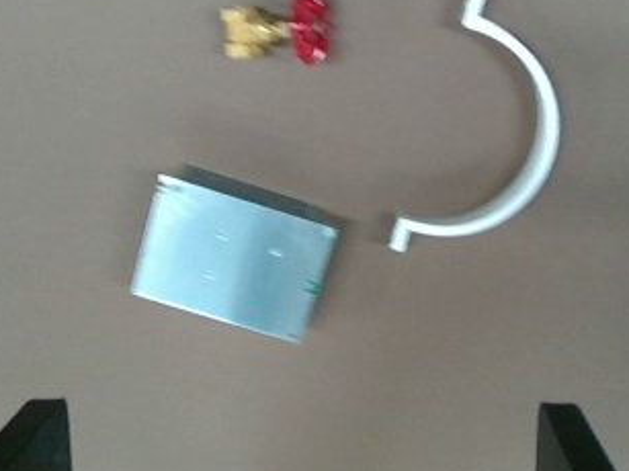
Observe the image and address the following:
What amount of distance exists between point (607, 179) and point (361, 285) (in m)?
0.206

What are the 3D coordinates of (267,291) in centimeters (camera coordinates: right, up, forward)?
(-3.4, -4.0, 60.0)

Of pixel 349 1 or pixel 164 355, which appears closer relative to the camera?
pixel 349 1

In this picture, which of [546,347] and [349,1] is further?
[546,347]

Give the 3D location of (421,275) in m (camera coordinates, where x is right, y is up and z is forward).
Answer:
(0.084, -0.030, 0.628)

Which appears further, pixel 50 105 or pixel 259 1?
pixel 50 105

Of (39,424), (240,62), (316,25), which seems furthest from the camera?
(240,62)

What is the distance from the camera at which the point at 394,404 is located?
0.671 meters

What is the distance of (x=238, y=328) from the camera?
65.5 cm

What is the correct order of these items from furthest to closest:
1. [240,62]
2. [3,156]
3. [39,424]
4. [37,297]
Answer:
[37,297]
[3,156]
[240,62]
[39,424]

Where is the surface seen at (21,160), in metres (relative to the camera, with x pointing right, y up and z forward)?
(-0.224, 0.058, 0.616)

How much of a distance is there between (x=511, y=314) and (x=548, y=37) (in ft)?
0.722

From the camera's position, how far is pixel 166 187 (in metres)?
0.575

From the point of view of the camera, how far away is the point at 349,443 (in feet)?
2.254

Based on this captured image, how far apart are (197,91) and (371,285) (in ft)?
0.664

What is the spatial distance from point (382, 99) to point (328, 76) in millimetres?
43

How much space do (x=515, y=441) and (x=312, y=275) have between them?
0.775 ft

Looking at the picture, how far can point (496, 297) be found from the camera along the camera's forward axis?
0.630m

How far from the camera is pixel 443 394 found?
0.664 meters

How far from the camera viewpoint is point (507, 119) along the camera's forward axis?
57.8cm

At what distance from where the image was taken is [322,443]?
2.259 ft

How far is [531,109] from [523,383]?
22.9 cm

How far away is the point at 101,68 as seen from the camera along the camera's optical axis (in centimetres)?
58.5
